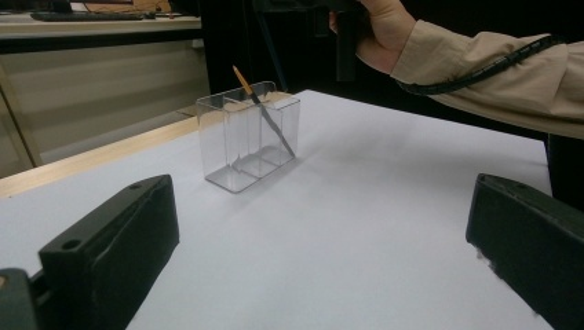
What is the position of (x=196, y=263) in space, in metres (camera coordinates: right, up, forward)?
(-0.081, -0.085, 0.255)

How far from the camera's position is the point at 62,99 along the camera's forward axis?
1285 millimetres

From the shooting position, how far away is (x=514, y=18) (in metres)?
0.686

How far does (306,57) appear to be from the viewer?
1152 millimetres

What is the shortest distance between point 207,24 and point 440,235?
1.281 m

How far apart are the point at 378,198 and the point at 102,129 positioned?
1543mm

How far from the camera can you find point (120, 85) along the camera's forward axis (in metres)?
1.488

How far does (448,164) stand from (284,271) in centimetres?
31.6

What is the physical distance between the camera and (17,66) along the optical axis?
112.4 centimetres

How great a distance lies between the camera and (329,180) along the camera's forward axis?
0.384 m

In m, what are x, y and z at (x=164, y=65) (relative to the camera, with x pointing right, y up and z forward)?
(-0.709, 0.558, 1.668)

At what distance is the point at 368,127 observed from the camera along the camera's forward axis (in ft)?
1.820

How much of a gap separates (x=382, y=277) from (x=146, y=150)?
0.360m

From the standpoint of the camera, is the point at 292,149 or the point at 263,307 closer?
the point at 263,307

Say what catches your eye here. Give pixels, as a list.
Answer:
- clear plastic holder (248, 138)

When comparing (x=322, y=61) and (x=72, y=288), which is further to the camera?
(x=322, y=61)

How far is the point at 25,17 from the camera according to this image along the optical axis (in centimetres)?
122.8

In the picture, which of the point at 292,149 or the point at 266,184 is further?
the point at 292,149
